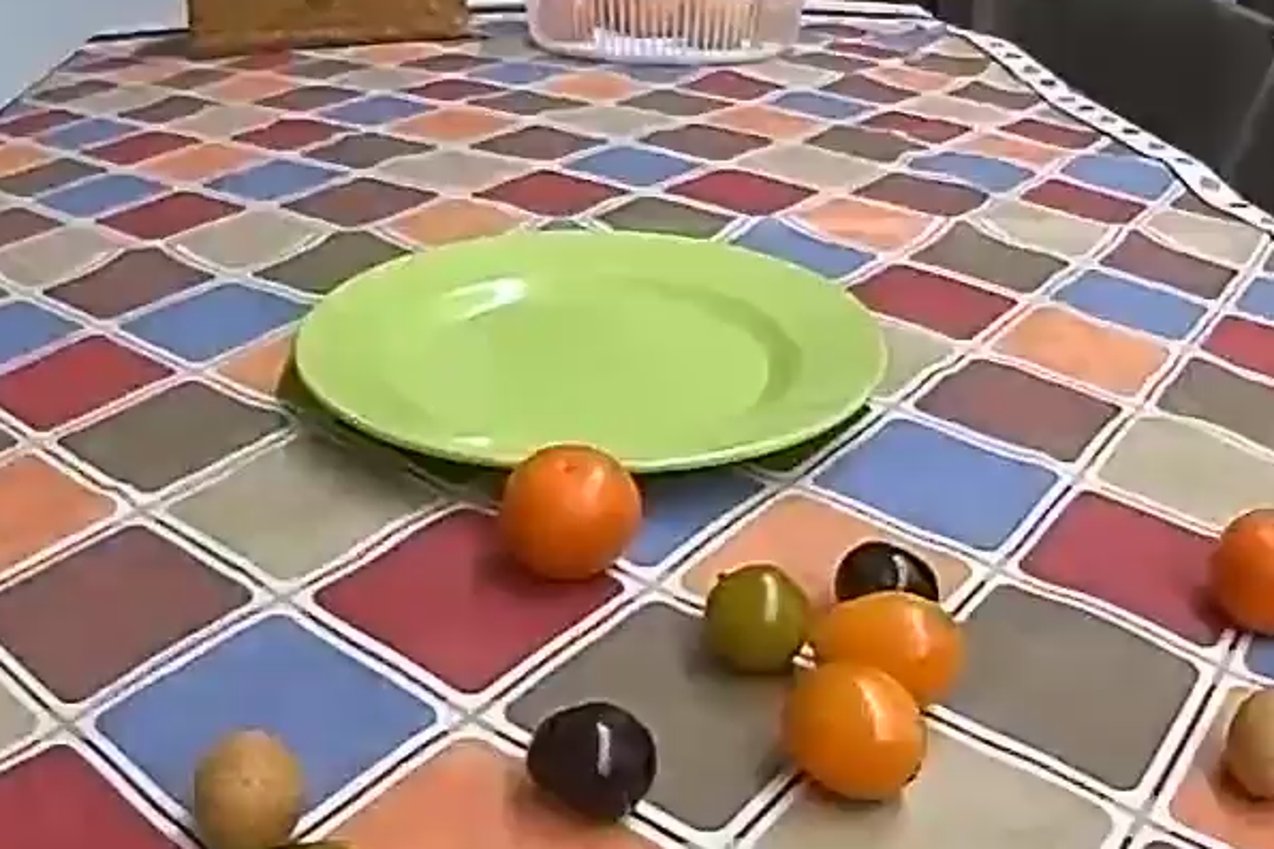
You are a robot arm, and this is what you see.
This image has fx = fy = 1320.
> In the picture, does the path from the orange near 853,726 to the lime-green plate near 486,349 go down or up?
Up.
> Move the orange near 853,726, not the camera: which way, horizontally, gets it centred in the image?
Left.
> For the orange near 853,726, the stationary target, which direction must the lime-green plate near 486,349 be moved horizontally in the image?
Right.
